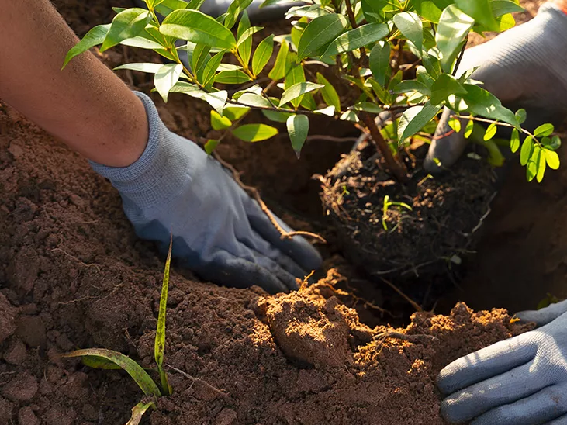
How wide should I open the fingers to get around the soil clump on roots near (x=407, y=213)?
Approximately 143 millimetres
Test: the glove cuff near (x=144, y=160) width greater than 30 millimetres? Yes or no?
Yes
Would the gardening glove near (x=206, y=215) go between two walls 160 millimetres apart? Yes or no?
Yes
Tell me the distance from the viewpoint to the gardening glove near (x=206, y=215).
Approximately 943 millimetres
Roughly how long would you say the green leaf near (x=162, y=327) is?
Approximately 118 millimetres
